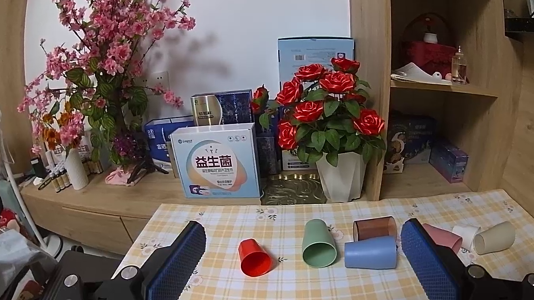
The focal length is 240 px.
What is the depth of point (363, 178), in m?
0.750
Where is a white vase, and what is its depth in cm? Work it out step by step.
Pixel: (341, 182)
Edges: (320, 178), (363, 176)
Apparent span = sqrt((363 - 320)^2 + (178 - 176)^2) = 43 px
Physical span: about 12.8 cm
Depth = focal length * physical span / apparent span = 240 * 12.8 / 43 = 71.4 cm
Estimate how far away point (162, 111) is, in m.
0.952
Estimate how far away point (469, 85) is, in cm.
62.3
